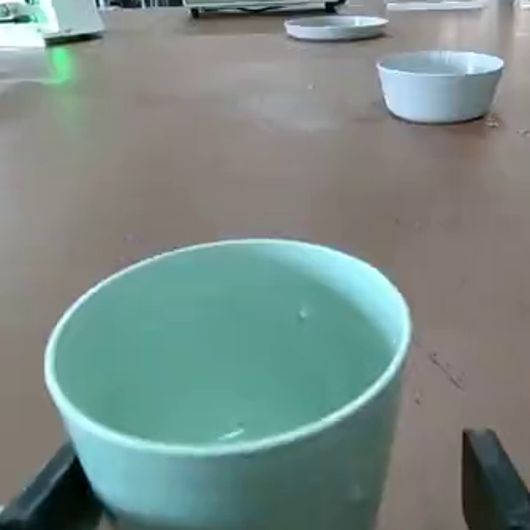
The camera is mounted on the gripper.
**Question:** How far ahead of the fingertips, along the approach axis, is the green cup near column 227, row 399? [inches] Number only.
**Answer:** 0.3

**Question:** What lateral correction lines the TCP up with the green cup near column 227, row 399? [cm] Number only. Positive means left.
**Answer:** 1.7

